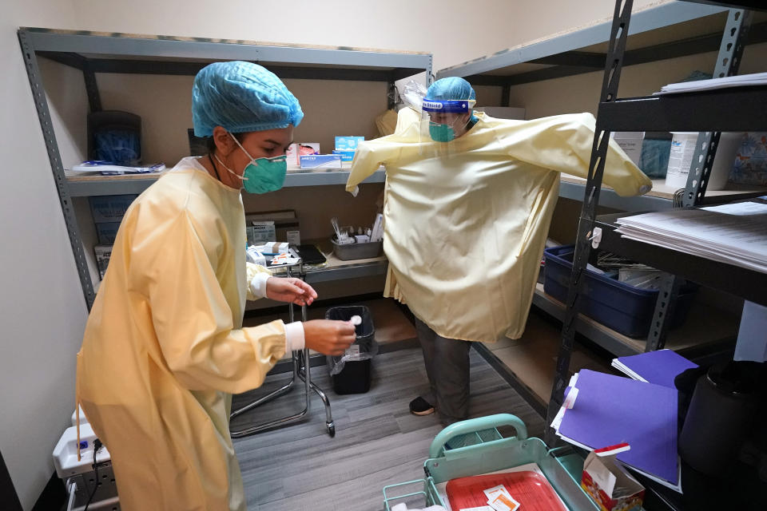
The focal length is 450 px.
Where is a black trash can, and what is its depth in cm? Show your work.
Location: (356, 354)
Edges: (351, 393), (356, 305)
Span in pixels = √((356 − 351)² + (393 − 305)²) = 88 px
Physical span ≈ 39.9 cm
Distance from the camera = focal length × physical span / span in pixels = 450 × 39.9 / 88 = 204.0 cm
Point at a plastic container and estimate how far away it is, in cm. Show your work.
Location: (609, 296)
Edges: (546, 271), (681, 323)
Span in pixels = √((681 − 546)² + (323 − 271)²) = 145 px
Physical span ≈ 44.5 cm
Distance from the camera = focal length × physical span / span in pixels = 450 × 44.5 / 145 = 138.1 cm
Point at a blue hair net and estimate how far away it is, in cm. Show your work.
Location: (241, 100)
Edges: (192, 95), (300, 105)
Span in pixels = √((300 − 192)² + (105 − 95)²) = 108 px
Physical span ≈ 25.3 cm
Distance from the camera = focal length × physical span / span in pixels = 450 × 25.3 / 108 = 105.4 cm
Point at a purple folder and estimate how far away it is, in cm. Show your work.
Location: (626, 421)
Edges: (575, 386), (676, 450)
Span in pixels = √((676 − 575)² + (450 − 386)²) = 120 px
Physical span ≈ 23.5 cm
Distance from the camera = focal length × physical span / span in pixels = 450 × 23.5 / 120 = 88.1 cm
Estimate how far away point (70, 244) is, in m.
1.70
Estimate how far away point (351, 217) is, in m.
2.66
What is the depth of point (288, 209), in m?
2.47
